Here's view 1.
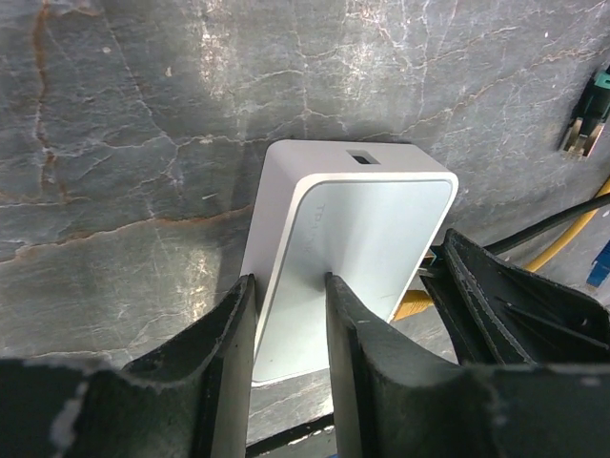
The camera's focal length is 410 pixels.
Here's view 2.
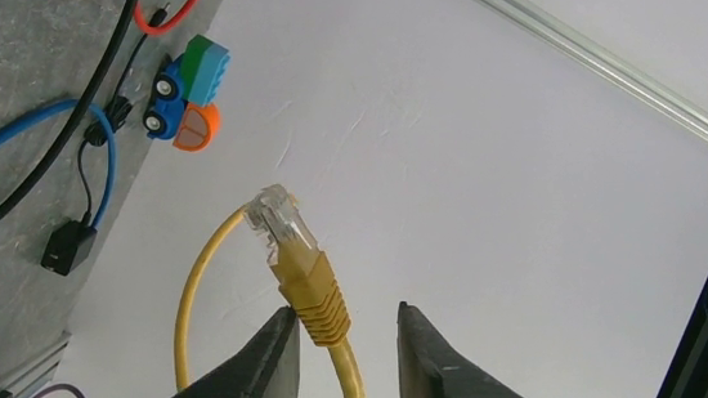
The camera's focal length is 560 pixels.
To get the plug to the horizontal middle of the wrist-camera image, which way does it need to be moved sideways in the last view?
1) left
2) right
2
